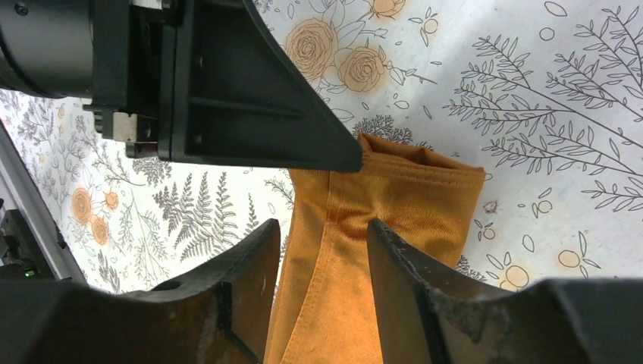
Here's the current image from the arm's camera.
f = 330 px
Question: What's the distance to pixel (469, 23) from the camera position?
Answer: 169 mm

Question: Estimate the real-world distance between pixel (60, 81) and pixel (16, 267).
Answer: 390 mm

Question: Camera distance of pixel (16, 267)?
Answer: 379 mm

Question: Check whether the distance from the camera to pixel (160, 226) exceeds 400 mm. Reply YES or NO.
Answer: NO

